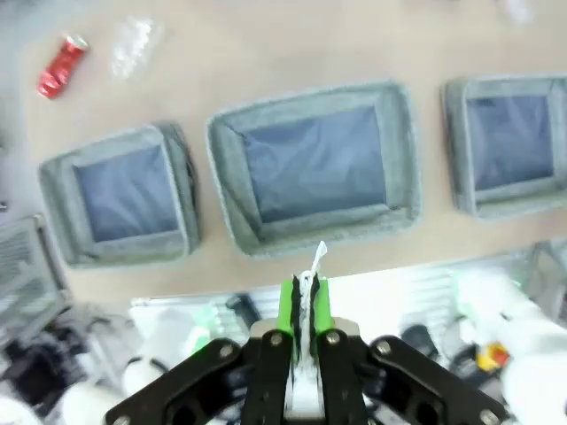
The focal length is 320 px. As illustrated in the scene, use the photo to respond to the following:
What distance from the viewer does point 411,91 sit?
46.0 centimetres

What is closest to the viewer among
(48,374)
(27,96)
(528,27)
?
(528,27)

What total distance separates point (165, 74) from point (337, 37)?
29.0 cm

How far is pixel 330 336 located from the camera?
0.11m

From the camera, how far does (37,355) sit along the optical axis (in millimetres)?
1858

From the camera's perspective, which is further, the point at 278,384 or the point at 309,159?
the point at 309,159

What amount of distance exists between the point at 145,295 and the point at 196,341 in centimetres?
20.8

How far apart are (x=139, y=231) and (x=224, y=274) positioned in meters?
0.18

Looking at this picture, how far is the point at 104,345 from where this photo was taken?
1.83 m

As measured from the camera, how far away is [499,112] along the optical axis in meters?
0.45

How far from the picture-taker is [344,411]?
0.243 ft

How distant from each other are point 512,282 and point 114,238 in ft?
2.96

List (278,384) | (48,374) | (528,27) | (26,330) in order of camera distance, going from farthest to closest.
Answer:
(48,374), (26,330), (528,27), (278,384)

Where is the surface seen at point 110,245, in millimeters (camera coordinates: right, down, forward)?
(-353, 56, 573)

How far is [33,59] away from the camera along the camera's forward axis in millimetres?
471

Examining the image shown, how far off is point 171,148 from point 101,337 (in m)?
1.97

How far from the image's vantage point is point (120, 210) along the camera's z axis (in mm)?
551

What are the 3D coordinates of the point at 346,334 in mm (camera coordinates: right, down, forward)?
(22, 43, 111)

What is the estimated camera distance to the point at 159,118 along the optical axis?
0.50 meters

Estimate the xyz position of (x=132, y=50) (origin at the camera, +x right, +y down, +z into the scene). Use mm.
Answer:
(-271, -293, 464)

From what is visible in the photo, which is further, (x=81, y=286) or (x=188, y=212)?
(x=81, y=286)

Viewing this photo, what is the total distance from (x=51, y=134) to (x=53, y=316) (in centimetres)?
158.5
